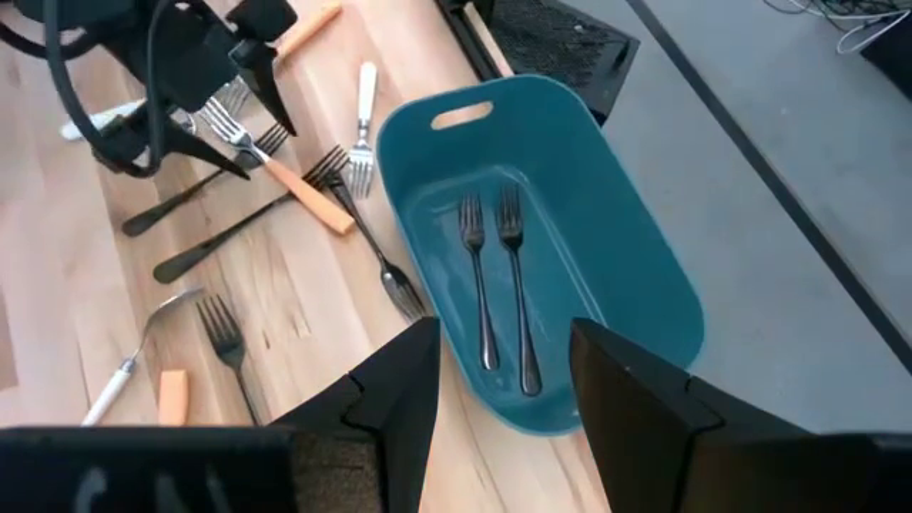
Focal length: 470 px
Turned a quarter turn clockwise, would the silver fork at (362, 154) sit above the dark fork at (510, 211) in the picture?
yes
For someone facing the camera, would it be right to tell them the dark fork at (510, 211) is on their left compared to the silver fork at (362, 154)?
yes
